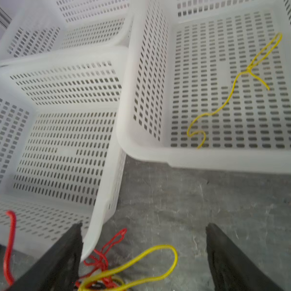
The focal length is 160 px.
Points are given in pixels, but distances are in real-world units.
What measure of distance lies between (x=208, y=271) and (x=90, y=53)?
1.089 feet

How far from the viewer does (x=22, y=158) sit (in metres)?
0.369

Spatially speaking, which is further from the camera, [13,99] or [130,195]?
[13,99]

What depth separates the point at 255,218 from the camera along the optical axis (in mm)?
212

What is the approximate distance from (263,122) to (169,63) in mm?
187

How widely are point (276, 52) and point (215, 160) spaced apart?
25.0 cm

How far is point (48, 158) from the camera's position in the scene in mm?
344

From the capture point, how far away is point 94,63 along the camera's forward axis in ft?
0.863

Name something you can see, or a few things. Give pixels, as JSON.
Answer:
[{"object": "separate yellow cable", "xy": [236, 83]}]

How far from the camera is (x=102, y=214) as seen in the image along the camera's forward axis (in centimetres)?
16.5

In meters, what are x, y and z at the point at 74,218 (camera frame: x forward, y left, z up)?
(0.253, 0.108, -0.105)

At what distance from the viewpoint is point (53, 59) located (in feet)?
0.922

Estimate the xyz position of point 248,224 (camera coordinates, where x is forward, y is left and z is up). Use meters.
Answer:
(0.212, -0.130, -0.094)

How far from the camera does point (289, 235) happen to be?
19.7 centimetres

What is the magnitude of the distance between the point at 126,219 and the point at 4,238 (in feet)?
0.493

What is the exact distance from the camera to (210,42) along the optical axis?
30.8 cm

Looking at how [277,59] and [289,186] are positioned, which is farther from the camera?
[277,59]

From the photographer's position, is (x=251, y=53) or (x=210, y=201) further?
(x=251, y=53)
